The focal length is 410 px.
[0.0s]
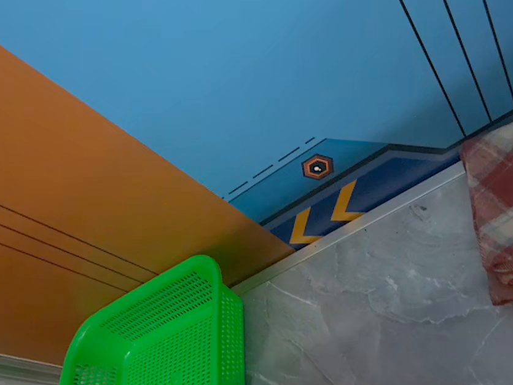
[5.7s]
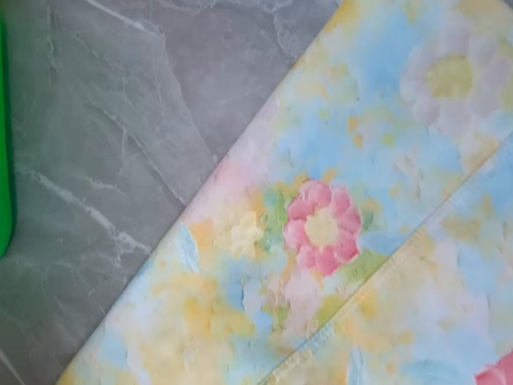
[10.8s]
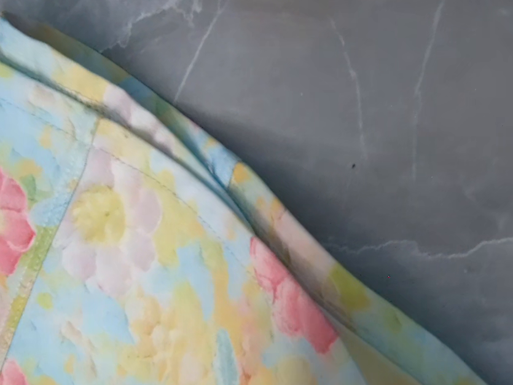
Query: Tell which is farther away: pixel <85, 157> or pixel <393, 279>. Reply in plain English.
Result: Pixel <85, 157>.
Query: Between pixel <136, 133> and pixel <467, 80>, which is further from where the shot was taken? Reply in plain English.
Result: Pixel <136, 133> is more distant.
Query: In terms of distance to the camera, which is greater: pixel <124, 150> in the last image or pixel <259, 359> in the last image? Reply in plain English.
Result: Pixel <124, 150> in the last image is the more distant one.
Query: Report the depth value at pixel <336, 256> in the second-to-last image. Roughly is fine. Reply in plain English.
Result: Approximately 217 mm.
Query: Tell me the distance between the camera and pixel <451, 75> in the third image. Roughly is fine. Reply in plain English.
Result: 117 mm.
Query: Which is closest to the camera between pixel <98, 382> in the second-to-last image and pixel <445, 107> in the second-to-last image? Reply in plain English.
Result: The closer one is pixel <445, 107> in the second-to-last image.
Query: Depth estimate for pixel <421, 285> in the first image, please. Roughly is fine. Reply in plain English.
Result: The camera is 497 mm from pixel <421, 285> in the first image.
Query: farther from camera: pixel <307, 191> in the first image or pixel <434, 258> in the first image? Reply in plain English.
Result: The more distant is pixel <307, 191> in the first image.
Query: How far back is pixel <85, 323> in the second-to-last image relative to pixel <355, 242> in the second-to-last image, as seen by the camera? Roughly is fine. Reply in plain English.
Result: It's 90 mm farther away.
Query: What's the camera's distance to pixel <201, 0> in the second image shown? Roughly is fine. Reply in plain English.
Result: Looks like 288 mm.
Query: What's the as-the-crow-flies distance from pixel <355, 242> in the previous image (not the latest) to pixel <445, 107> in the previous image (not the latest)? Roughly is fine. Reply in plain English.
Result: roughly 78 mm
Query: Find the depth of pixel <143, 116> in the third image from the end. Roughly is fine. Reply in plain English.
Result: Close to 508 mm.
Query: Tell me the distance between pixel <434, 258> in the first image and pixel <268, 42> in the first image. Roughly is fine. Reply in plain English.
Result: Estimated: 314 mm.
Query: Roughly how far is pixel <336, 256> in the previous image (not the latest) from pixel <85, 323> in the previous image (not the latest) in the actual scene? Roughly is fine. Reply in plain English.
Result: Around 184 mm.
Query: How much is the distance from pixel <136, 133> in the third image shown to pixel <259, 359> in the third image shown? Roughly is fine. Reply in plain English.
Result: Roughly 84 mm.
